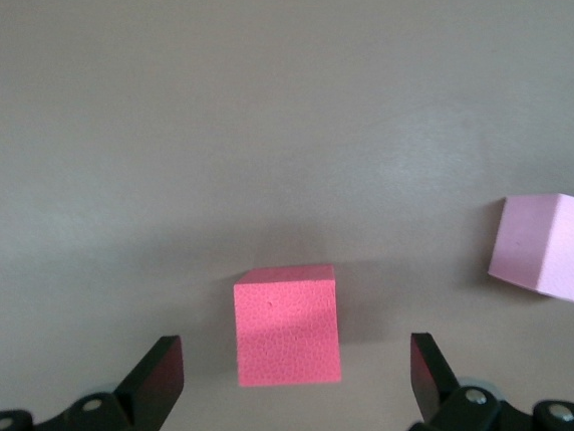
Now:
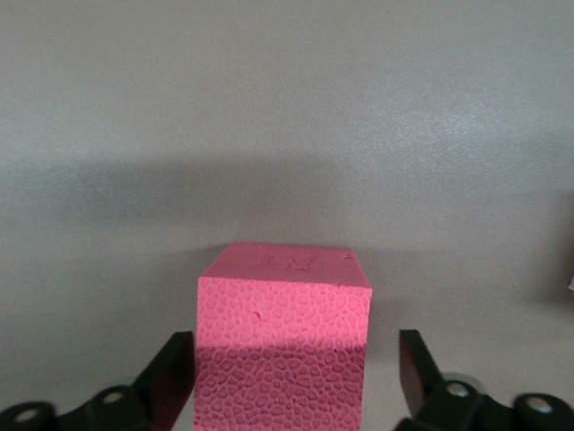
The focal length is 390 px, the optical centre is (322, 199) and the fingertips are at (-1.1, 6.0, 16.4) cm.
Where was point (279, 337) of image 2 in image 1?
[284, 315]
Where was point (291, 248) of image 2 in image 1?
[290, 267]
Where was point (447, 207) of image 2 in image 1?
[392, 228]
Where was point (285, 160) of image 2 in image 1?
[280, 210]
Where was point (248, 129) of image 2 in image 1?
[254, 193]
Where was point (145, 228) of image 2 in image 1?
[193, 266]
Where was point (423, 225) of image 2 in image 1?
[378, 242]
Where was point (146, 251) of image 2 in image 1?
[196, 281]
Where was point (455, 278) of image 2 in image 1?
[405, 276]
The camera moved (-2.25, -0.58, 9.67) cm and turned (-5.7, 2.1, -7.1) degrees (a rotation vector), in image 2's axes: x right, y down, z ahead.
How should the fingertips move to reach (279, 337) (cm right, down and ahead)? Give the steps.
Same point in image 1: (284, 315)
Lens distortion: small
With the camera's turn undone = (284, 315) rotated by (5.7, -2.1, 7.1) degrees = (259, 268)
Disparity in y = 268 - 337 = -69 px
Pixels from centre = 268 - 199 = 69 px
Depth = (focal length * move down - pixels from centre * move ahead) / disparity = (390 * (-0.58) - 69 * 9.67) / (-69) = (-226.2 - 667.23) / (-69) = -893.43 / (-69) = 12.9 cm
Right of the camera = (x - centre x) * depth / focal length = (279 - 322) * 12.9 / 390 = -1.4 cm
Down from the camera = (y - centre y) * depth / focal length = (337 - 199) * 12.9 / 390 = 4.6 cm
From the fingertips = (right, down, depth) - fingertips = (-1.4, 4.6, 12.9) - (-1.1, 6.0, 16.4) = (-0.3, -1.4, -3.5) cm
Between the fingers? maybe
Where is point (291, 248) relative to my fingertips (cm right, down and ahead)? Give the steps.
Same point in image 1: (290, 267)
Lens distortion: small
With the camera's turn undone = (290, 267) rotated by (5.7, -2.1, 7.1) degrees = (270, 223)
Disparity in y = 223 - 248 = -25 px
Pixels from centre = 223 - 199 = 24 px
Depth = (focal length * move down - pixels from centre * move ahead) / disparity = (390 * (-0.58) - 24 * 9.67) / (-25) = (-226.2 - 232.08) / (-25) = -458.28 / (-25) = 18.3 cm
Right of the camera = (x - centre x) * depth / focal length = (291 - 322) * 18.3 / 390 = -1.5 cm
Down from the camera = (y - centre y) * depth / focal length = (248 - 199) * 18.3 / 390 = 2.3 cm
From the fingertips = (right, down, depth) - fingertips = (-1.5, 2.3, 18.3) - (-1.1, 6.0, 16.4) = (-0.4, -3.7, 1.9) cm
Between the fingers? no
